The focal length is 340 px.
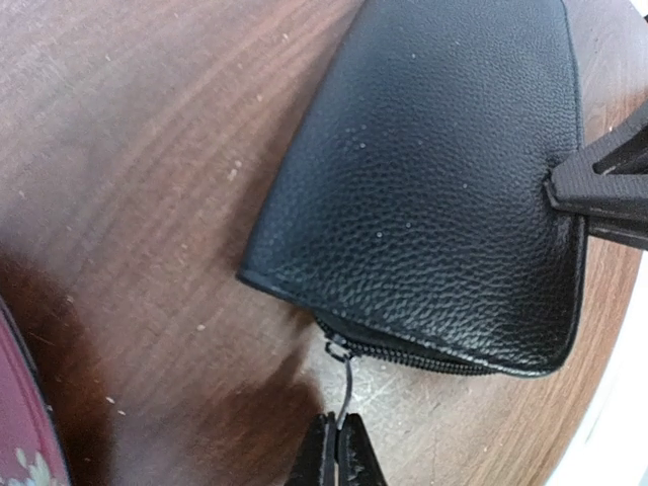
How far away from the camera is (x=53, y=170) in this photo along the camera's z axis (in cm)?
9.7

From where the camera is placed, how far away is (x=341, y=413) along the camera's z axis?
0.109 m

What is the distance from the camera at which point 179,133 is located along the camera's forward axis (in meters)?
0.111

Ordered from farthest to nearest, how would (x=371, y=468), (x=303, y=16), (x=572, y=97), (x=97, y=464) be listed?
(x=303, y=16), (x=572, y=97), (x=97, y=464), (x=371, y=468)

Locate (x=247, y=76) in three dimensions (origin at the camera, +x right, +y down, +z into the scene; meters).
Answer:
(-0.034, -0.070, 0.121)

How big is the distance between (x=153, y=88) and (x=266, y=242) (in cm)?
8.5

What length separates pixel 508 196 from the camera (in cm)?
9.2

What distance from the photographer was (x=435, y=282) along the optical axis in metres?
0.084

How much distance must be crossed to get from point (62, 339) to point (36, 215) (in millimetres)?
47

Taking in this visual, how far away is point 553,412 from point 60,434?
21.9 cm

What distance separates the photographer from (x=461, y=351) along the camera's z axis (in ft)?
0.263

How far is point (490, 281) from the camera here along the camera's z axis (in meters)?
0.085

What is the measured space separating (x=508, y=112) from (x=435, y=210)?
51 mm

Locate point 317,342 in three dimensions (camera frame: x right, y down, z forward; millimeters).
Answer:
(-5, 31, 114)

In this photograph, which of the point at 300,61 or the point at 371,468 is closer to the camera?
the point at 371,468

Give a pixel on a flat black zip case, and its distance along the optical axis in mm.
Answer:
(446,192), 90 mm

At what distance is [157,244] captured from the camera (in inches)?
4.14

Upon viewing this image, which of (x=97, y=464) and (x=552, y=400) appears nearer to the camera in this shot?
(x=97, y=464)
